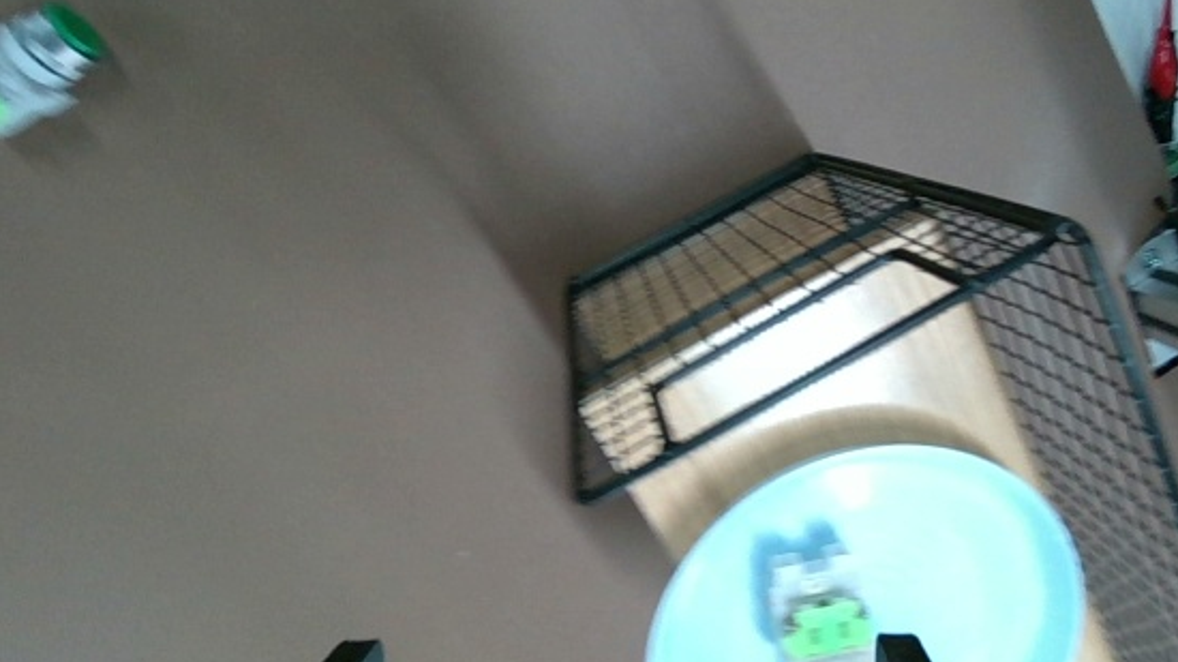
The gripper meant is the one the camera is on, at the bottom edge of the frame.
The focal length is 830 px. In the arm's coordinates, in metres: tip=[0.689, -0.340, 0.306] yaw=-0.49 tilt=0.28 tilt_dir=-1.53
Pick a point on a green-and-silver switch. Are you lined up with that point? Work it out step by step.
Green-and-silver switch: at (39, 56)
Going straight down, the gripper lands at: (613, 485)
Offset right in the image ≈ -0.237 m
Offset up in the image ≈ 0.119 m
Image right, in the arm's axes = (cos(yaw), sin(yaw)) = (cos(-0.49), sin(-0.49)) = (0.882, -0.471)
Image up, in the arm's axes = (-sin(yaw), cos(yaw)) = (0.471, 0.882)
Move = offset right · image right + offset up · image up = -0.237 · (0.882, -0.471) + 0.119 · (0.471, 0.882) = (-0.153, 0.217) m
Target = tip + move = (0.689, -0.340) + (-0.153, 0.217) = (0.536, -0.123) m
Length of the move = √((-0.153)² + 0.217²) = 0.266 m
Lined up (within 0.02 m)? 0.266 ≥ 0.02, so no
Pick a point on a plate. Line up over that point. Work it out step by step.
Plate: at (971, 558)
Going straight down, the gripper lands at: (613, 485)
Offset right in the image ≈ 0.154 m
Offset up in the image ≈ -0.093 m
Image right, in the arm's axes = (cos(yaw), sin(yaw)) = (cos(-0.49), sin(-0.49)) = (0.882, -0.471)
Image up, in the arm's axes = (-sin(yaw), cos(yaw)) = (0.471, 0.882)
Move = offset right · image right + offset up · image up = 0.154 · (0.882, -0.471) + (-0.093) · (0.471, 0.882) = (0.092, -0.155) m
Target = tip + move = (0.689, -0.340) + (0.092, -0.155) = (0.781, -0.495) m
Length of the move = √(0.092² + (-0.155)²) = 0.180 m
Lined up before moving (within 0.02 m)? 0.180 ≥ 0.02, so no
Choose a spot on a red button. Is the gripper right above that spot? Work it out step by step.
Red button: at (825, 656)
Going straight down, the gripper lands at: (613, 485)
Offset right in the image ≈ 0.083 m
Offset up in the image ≈ -0.115 m
Image right, in the arm's axes = (cos(yaw), sin(yaw)) = (cos(-0.49), sin(-0.49)) = (0.882, -0.471)
Image up, in the arm's axes = (-sin(yaw), cos(yaw)) = (0.471, 0.882)
Move = offset right · image right + offset up · image up = 0.083 · (0.882, -0.471) + (-0.115) · (0.471, 0.882) = (0.019, -0.141) m
Target = tip + move = (0.689, -0.340) + (0.019, -0.141) = (0.708, -0.481) m
Length of the move = √(0.019² + (-0.141)²) = 0.142 m
Lined up (within 0.02 m)? 0.142 ≥ 0.02, so no
